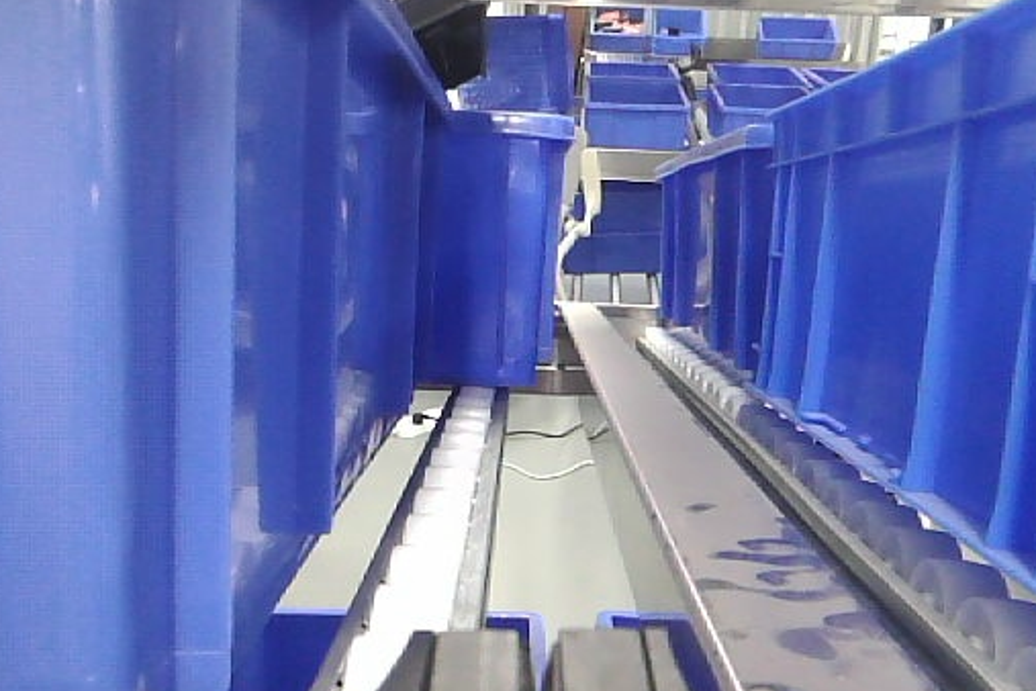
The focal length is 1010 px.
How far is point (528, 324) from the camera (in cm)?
66.6
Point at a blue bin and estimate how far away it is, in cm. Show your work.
Pixel: (493, 170)
Opposite edges: (485, 384), (501, 113)
Apparent size = √((501 - 485)² + (384 - 113)²) = 271 px
Actual size ≈ 17.2 cm
Distance = focal length × actual size / apparent size = 1010 × 17.2 / 271 = 64.1 cm
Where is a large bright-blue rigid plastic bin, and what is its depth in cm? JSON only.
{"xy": [983, 313], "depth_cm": 31.0}
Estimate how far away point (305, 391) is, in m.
0.28
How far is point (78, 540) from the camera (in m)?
0.18
